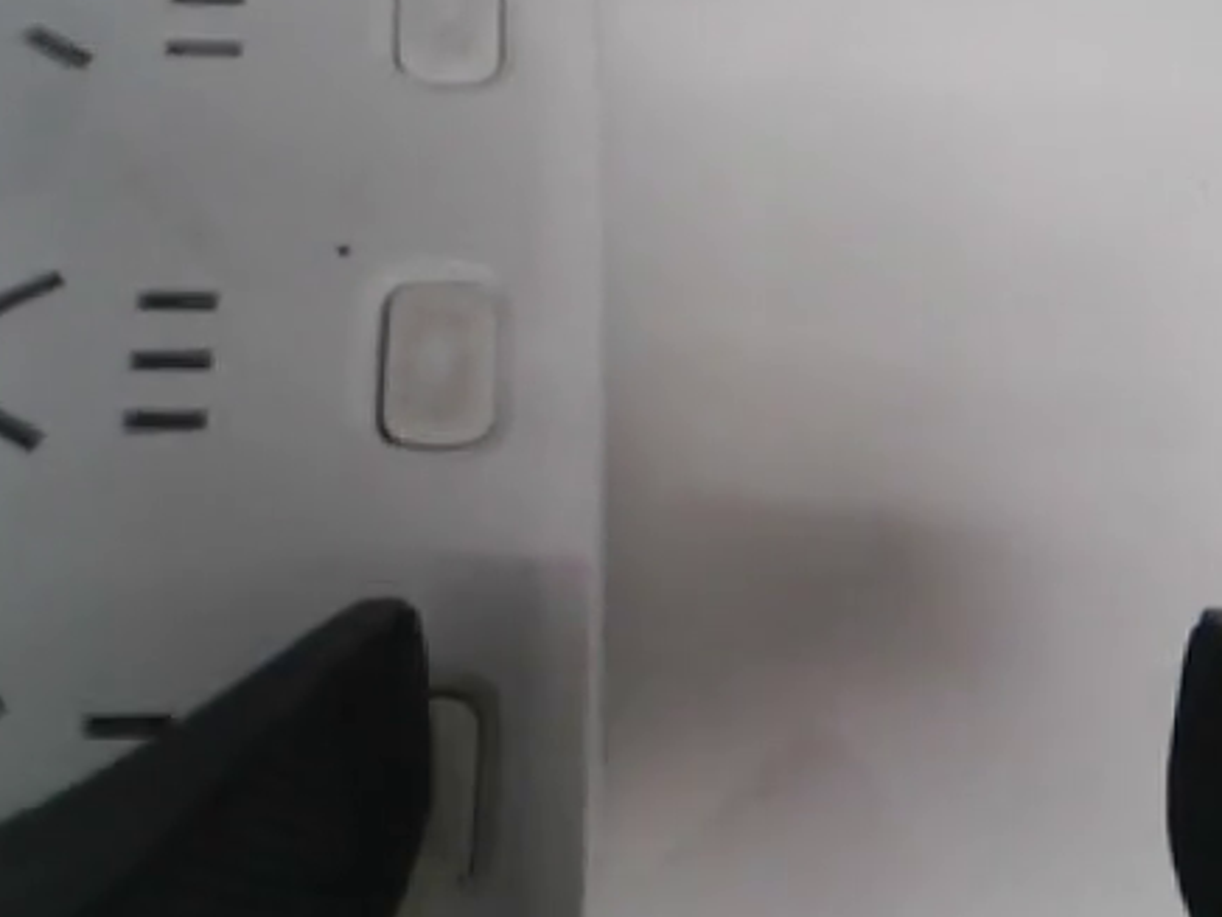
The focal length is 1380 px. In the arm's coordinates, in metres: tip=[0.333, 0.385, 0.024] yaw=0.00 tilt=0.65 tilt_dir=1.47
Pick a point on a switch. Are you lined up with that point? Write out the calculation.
Switch: pixel (435, 399)
Where the gripper would land if it went straight down: (767, 778)
Gap right in the picture ≈ -0.035 m
Gap up in the picture ≈ 0.035 m
Picture right, in the arm's axes = (cos(yaw), sin(yaw)) = (cos(0.00), sin(0.00)) = (1.000, 0.000)
Picture up, in the arm's axes = (-sin(yaw), cos(yaw)) = (0.000, 1.000)
Move = gap right * picture right + gap up * picture up = -0.035 * (1.000, 0.000) + 0.035 * (0.000, 1.000) = (-0.035, 0.035) m
Goal = tip + move = (0.333, 0.385) + (-0.035, 0.035) = (0.298, 0.420) m
Length of the move = sqrt((-0.035)^2 + 0.035^2) = 0.049 m
Lined up (within 0.02 m)? 0.049 >= 0.02, so no
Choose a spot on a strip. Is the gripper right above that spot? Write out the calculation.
Strip: pixel (49, 281)
Where the gripper would land if it went straight down: (767, 778)
Gap right in the picture ≈ -0.072 m
Gap up in the picture ≈ 0.045 m
Picture right, in the arm's axes = (cos(yaw), sin(yaw)) = (cos(0.00), sin(0.00)) = (1.000, 0.000)
Picture up, in the arm's axes = (-sin(yaw), cos(yaw)) = (0.000, 1.000)
Move = gap right * picture right + gap up * picture up = -0.072 * (1.000, 0.000) + 0.045 * (0.000, 1.000) = (-0.072, 0.045) m
Goal = tip + move = (0.333, 0.385) + (-0.072, 0.045) = (0.261, 0.430) m
Length of the move = sqrt((-0.072)^2 + 0.045^2) = 0.085 m
Lined up (within 0.02 m)? 0.085 >= 0.02, so no
